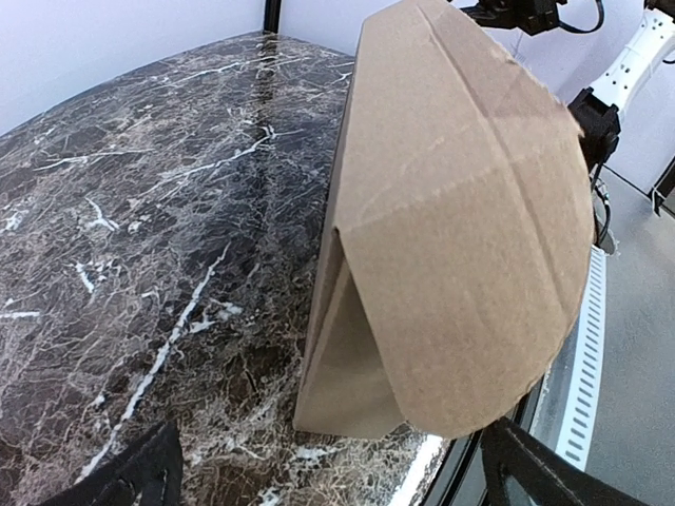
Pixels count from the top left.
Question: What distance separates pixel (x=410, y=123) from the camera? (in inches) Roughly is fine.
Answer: 4 inches

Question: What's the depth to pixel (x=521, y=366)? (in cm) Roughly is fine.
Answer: 7 centimetres

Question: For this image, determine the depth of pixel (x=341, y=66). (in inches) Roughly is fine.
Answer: 26 inches

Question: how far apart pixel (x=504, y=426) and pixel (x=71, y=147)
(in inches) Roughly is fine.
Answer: 21 inches

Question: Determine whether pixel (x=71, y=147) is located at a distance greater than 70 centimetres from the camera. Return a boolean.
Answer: false

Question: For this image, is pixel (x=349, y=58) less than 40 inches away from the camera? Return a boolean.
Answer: true

